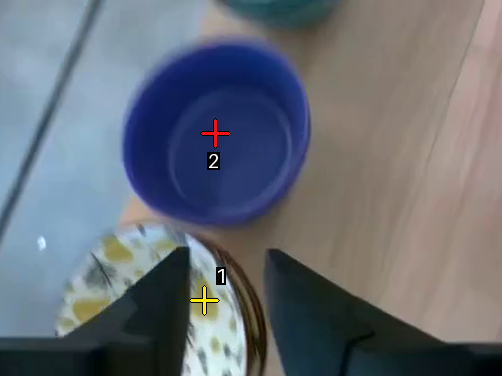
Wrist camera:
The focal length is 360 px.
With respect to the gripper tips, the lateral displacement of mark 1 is 9 mm left.
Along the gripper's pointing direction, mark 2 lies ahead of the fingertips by 170 mm.
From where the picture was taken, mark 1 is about 189 mm away.
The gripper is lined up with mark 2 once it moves 0 mm left and 14 mm up.
